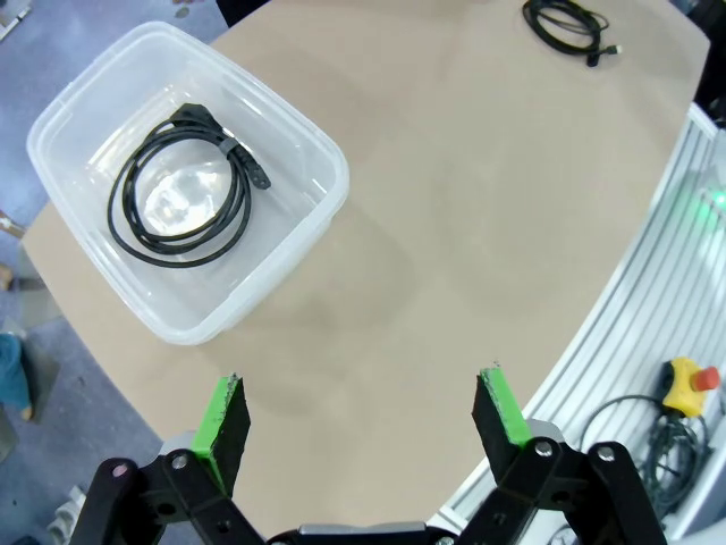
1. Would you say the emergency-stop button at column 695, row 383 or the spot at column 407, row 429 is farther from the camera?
the emergency-stop button at column 695, row 383
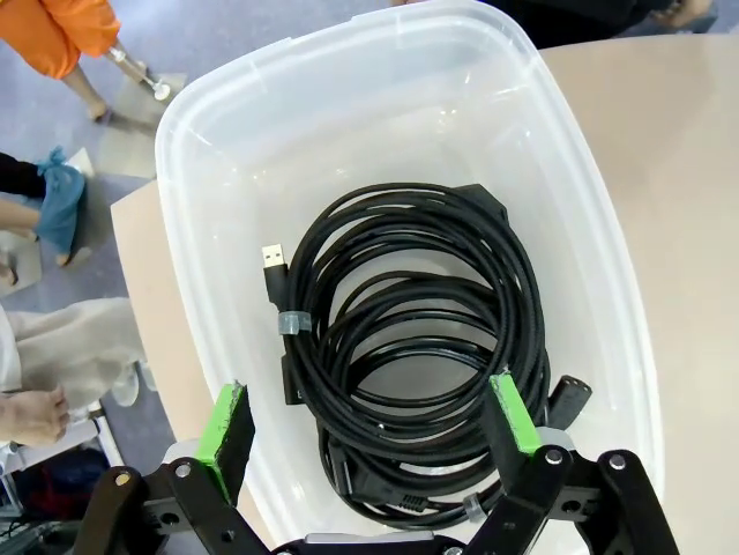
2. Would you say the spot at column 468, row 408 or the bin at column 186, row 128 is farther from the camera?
the spot at column 468, row 408
